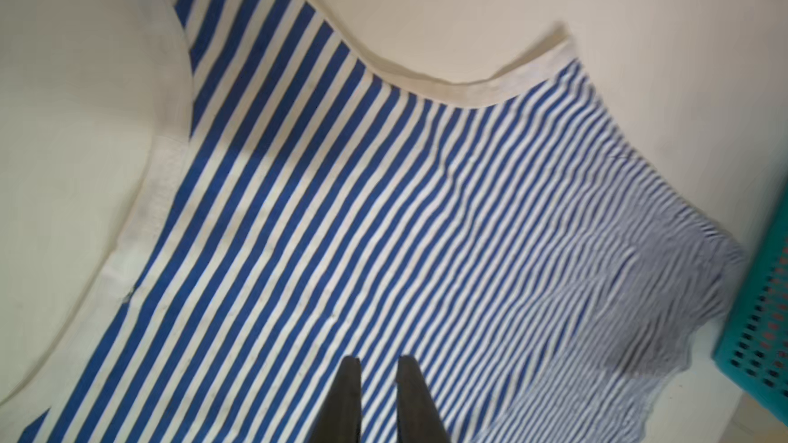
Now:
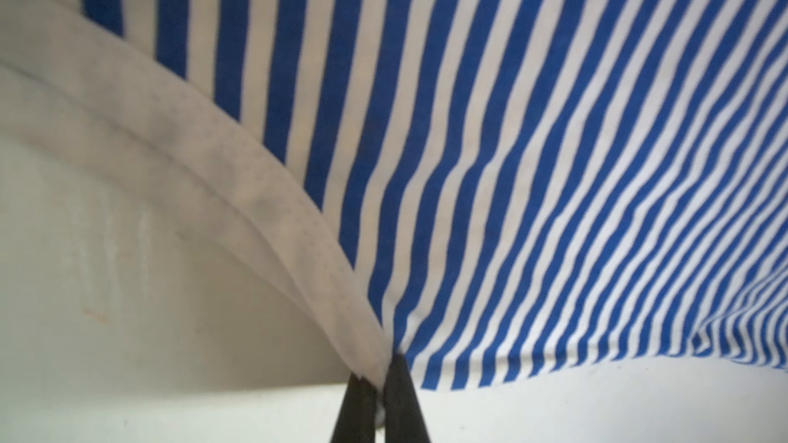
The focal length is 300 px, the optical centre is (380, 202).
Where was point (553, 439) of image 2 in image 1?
out of view
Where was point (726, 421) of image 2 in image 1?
out of view
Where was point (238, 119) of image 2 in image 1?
out of view
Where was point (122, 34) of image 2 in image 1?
out of view
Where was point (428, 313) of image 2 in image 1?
out of view
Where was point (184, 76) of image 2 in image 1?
out of view
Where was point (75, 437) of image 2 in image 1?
out of view
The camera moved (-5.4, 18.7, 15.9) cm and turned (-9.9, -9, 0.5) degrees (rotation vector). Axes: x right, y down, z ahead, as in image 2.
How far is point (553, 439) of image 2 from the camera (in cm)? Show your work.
In image 1: out of view, so can't triangulate
Depth by eye ~ 14.0 cm
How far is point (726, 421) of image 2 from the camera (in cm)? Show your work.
In image 1: out of view, so can't triangulate
Depth by eye ~ 17.5 cm
